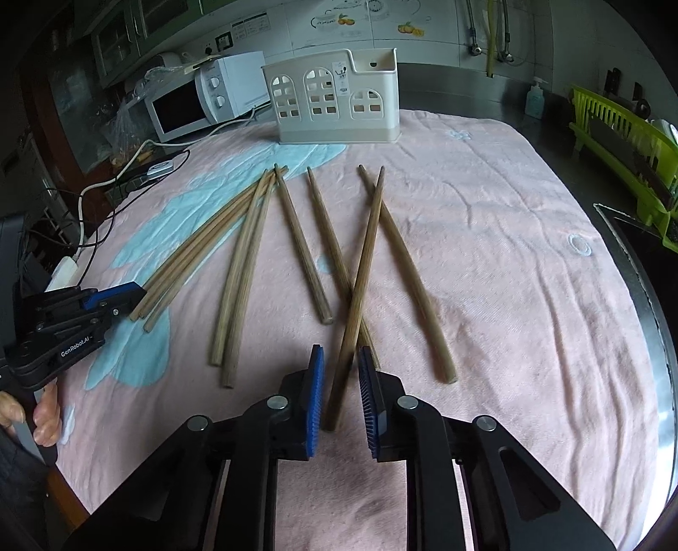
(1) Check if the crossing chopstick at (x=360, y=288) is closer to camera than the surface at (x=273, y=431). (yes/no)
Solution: No
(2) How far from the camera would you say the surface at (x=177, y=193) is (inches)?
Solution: 12.8 in
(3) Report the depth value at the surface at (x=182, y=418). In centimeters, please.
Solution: 12.2 cm
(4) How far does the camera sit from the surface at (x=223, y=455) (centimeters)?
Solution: 6.1 cm
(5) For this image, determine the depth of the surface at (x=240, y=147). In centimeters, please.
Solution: 41.2 cm
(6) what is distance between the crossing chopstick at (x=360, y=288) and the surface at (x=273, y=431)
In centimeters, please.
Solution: 10.2 cm
